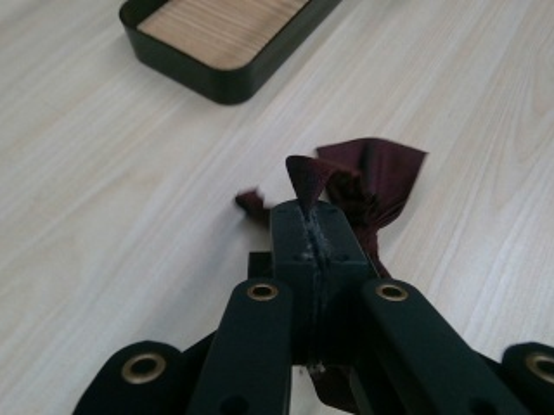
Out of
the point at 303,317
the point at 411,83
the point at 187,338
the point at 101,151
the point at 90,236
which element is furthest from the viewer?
the point at 411,83

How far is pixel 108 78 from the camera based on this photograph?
24.7 centimetres

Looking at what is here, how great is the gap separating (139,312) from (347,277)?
131 millimetres

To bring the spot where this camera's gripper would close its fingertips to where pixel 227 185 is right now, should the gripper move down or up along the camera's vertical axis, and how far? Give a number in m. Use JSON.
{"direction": "up", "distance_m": 0.020}

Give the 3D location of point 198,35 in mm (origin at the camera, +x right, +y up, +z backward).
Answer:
(-54, 118, -255)

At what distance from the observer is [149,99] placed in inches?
9.46

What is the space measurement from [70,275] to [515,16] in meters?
0.355

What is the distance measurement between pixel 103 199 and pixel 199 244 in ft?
0.204

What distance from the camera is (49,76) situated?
9.70 inches

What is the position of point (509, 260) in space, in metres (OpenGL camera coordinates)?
(0.123, -0.028, -0.199)

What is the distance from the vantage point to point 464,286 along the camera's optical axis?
0.192 metres

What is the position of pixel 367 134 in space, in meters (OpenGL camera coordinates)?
(0.056, 0.046, -0.234)

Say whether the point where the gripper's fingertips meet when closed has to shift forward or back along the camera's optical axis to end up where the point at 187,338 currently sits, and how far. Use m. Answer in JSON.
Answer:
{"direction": "forward", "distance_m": 0.063}

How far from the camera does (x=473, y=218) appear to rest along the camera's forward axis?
0.688 feet

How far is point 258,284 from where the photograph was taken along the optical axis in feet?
0.260

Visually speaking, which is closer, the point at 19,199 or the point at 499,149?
the point at 19,199

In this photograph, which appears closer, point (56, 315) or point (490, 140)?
point (56, 315)

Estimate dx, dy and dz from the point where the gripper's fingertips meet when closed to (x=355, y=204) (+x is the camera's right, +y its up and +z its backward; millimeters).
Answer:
(30, 9, -69)

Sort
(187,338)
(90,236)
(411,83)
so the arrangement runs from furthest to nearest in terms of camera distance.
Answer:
(411,83)
(90,236)
(187,338)

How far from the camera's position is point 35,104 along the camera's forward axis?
23.6 cm

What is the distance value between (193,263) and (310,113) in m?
0.119

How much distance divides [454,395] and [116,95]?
249 millimetres

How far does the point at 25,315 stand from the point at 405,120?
0.782ft

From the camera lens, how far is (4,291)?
183 millimetres

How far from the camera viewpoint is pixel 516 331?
0.183 m

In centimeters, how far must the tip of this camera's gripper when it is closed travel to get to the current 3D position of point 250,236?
9.0

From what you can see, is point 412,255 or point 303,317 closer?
point 303,317
